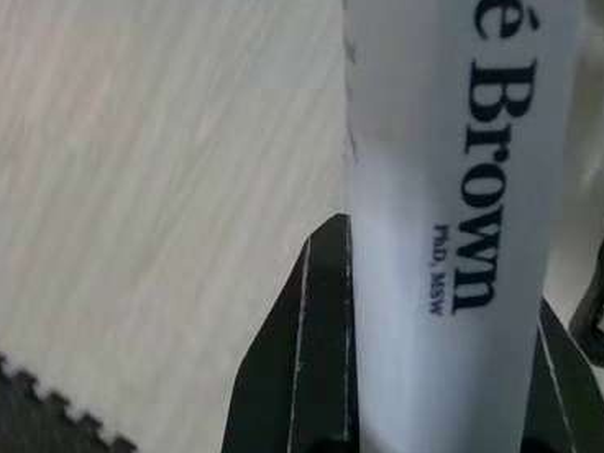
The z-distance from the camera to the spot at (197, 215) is 762 mm.
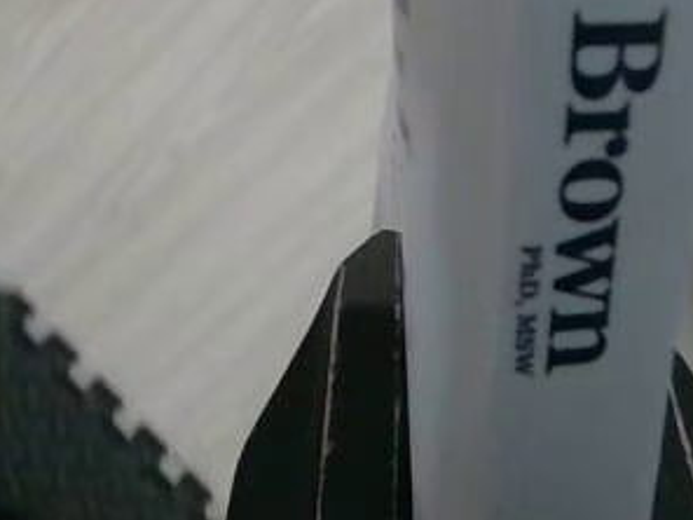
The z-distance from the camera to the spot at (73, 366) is 762 mm.
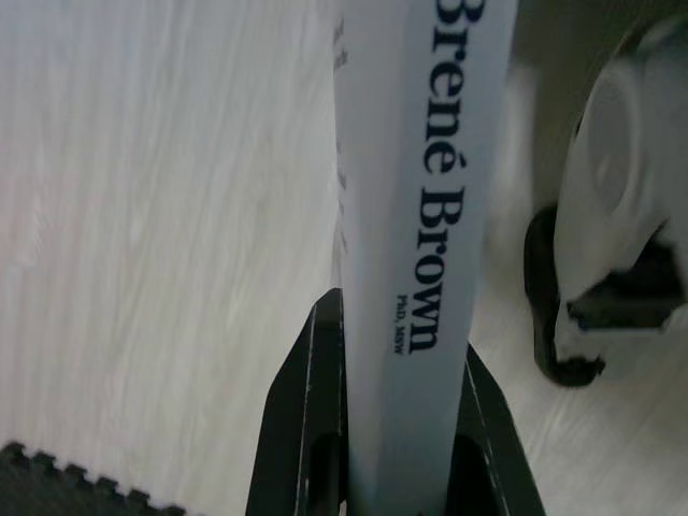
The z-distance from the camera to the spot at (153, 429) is 611 mm.
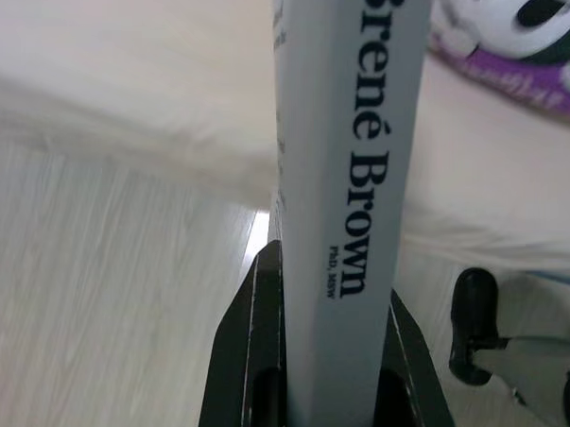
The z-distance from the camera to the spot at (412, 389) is 63 mm.
